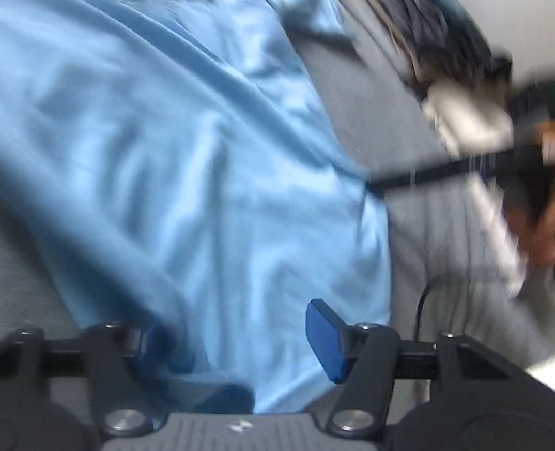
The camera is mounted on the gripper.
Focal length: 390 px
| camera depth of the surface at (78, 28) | 217 millimeters. |
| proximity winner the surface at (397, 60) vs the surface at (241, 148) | The surface at (241, 148). |
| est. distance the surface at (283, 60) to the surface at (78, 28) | 196 millimeters. |
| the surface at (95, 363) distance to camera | 73 millimeters. |
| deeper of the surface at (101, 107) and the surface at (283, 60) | The surface at (283, 60). |
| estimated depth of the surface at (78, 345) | 79 millimeters. |
